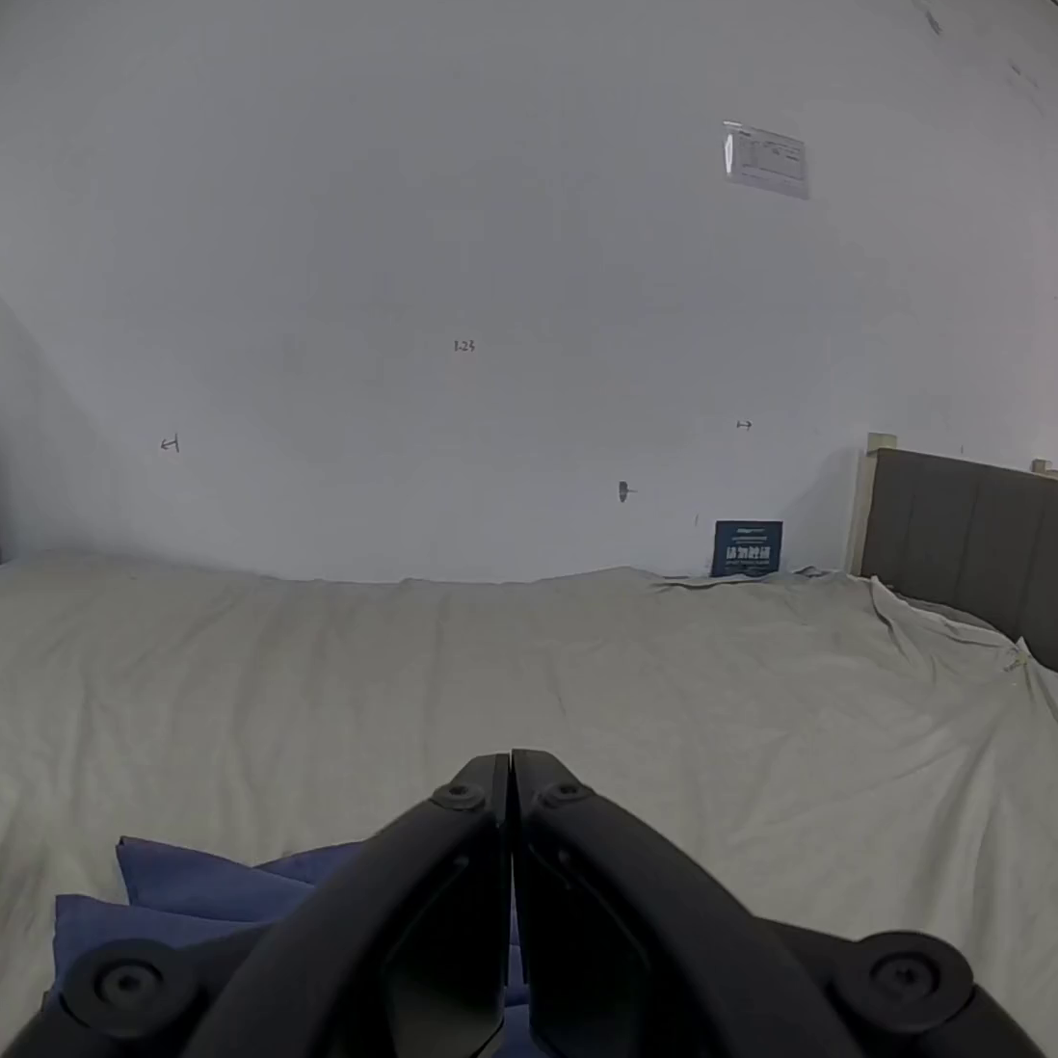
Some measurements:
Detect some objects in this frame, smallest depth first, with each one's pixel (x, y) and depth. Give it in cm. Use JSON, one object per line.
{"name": "white paper sign", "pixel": [761, 158], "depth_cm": 101.3}
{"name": "dark blue box", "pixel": [739, 548], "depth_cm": 118.2}

